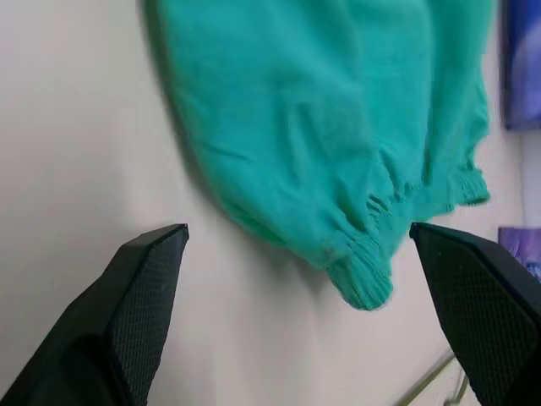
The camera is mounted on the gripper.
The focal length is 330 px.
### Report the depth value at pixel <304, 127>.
11.5cm.

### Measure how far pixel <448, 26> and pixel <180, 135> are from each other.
I'd say 15.6cm.

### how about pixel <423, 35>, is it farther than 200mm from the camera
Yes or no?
No.

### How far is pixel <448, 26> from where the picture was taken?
The depth is 17.2cm.

